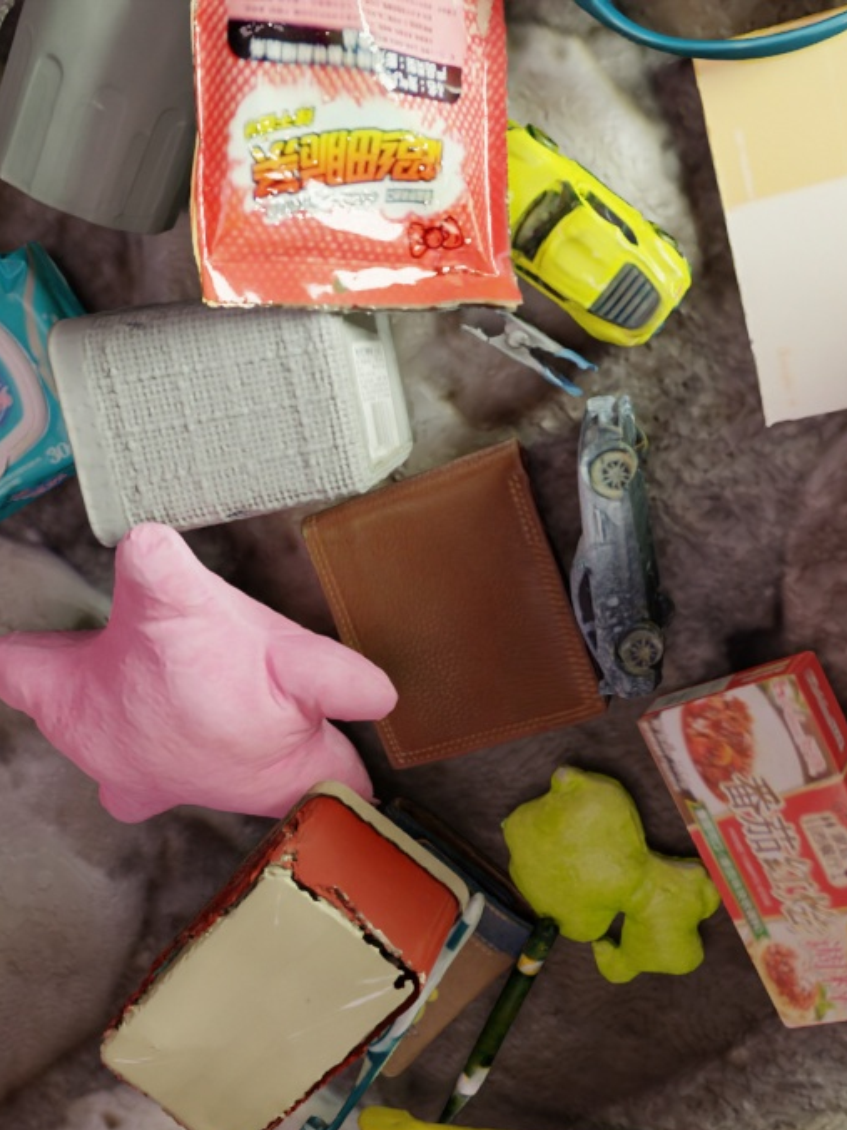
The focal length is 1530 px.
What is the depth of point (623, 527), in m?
0.589
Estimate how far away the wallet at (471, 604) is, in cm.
64.6
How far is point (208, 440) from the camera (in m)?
0.568
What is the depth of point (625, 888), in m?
0.647
